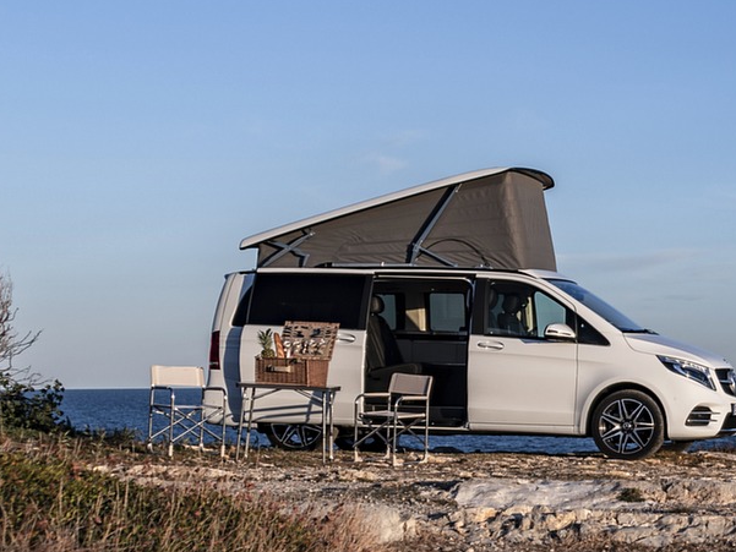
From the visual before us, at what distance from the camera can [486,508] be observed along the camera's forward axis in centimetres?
882

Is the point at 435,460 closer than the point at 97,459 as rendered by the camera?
No

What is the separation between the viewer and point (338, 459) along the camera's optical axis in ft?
43.8

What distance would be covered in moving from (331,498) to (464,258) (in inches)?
220

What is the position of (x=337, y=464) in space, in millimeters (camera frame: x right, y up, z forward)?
(-306, -1906, 12747)

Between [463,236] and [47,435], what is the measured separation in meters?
5.16

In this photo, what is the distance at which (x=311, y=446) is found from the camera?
14.6 m

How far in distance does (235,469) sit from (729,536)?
18.3 ft

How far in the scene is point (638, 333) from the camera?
523 inches

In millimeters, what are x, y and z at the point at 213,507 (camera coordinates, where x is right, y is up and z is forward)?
(-699, -1053, 5771)

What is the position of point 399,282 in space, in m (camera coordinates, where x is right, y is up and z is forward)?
(0.37, -0.07, 14.61)

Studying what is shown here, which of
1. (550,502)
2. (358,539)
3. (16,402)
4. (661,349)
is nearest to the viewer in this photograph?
(358,539)

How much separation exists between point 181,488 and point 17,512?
115cm

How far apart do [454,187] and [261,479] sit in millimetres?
4815

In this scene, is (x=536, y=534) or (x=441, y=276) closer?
(x=536, y=534)

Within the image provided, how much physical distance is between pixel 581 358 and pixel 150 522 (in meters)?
8.22

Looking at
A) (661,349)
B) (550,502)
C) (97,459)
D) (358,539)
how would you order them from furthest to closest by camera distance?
(661,349), (550,502), (97,459), (358,539)

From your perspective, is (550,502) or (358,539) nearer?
(358,539)

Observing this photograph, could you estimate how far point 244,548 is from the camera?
5.24m

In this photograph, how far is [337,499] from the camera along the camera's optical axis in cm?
889

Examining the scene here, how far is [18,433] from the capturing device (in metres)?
11.4

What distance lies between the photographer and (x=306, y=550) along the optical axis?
565cm

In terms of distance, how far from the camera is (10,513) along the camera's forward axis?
5.28m
